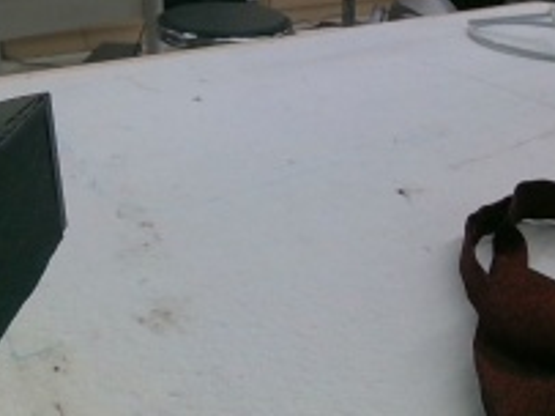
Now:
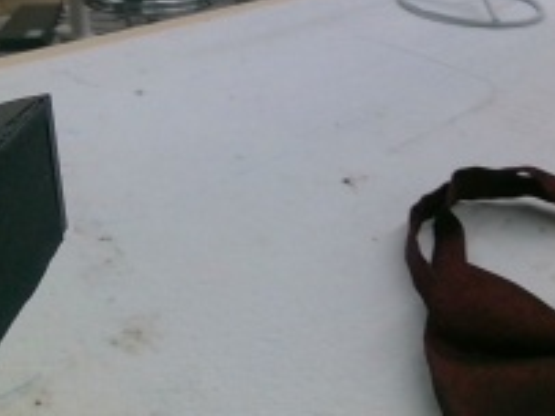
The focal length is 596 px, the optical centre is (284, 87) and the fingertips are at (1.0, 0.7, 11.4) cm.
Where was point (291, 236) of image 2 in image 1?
[337, 238]
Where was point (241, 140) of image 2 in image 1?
[295, 147]
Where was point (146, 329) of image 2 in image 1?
[175, 311]
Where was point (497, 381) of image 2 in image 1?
out of view
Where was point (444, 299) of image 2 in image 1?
[499, 304]
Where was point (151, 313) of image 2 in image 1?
[183, 297]
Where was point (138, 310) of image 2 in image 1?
[169, 293]
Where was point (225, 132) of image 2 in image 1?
[279, 139]
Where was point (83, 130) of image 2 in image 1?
[137, 127]
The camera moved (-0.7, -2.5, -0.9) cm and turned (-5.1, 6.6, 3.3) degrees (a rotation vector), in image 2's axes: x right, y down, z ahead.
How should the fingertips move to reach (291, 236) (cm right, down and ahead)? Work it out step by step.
In image 1: (337, 238)
Lens distortion: small
Corrected for the turn = (337, 238) rotated by (5.1, -6.6, -3.3) degrees = (275, 181)
Parallax in y = 181 − 236 = -55 px
Pixels from centre = 181 − 87 = 94 px
Depth = (focal length × move down − pixels from centre × move ahead) / parallax = (596 × (-2.5) − 94 × (-0.9)) / (-55) = (-1490 − (-84.6)) / (-55) = -1405.4 / (-55) = 25.6 cm
Right of the camera = (x − centre x) × depth / focal length = (291 − 284) × 25.6 / 596 = 0.3 cm
Down from the camera = (y − centre y) × depth / focal length = (236 − 87) × 25.6 / 596 = 6.4 cm
From the fingertips = (right, down, depth) − fingertips = (0.3, 6.4, 25.6) − (1.0, 0.7, 11.4) = (-0.7, 5.7, 14.2) cm
If I closed now, would that point be between the fingertips? no
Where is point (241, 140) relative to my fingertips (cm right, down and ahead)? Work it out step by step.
In image 1: (295, 147)
Lens distortion: small
Corrected for the turn = (295, 147) rotated by (5.1, -6.6, -3.3) degrees = (228, 95)
Parallax in y = 95 − 140 = -45 px
Pixels from centre = 95 − 87 = 8 px
Depth = (focal length × move down − pixels from centre × move ahead) / parallax = (596 × (-2.5) − 8 × (-0.9)) / (-45) = (-1490 − (-7.2)) / (-45) = -1482.8 / (-45) = 33.0 cm
Right of the camera = (x − centre x) × depth / focal length = (241 − 284) × 33.0 / 596 = -2.4 cm
Down from the camera = (y − centre y) × depth / focal length = (140 − 87) × 33.0 / 596 = 2.9 cm
From the fingertips = (right, down, depth) − fingertips = (-2.4, 2.9, 33.0) − (1.0, 0.7, 11.4) = (-3.4, 2.2, 21.6) cm
If I closed now, would that point be between the fingertips? no
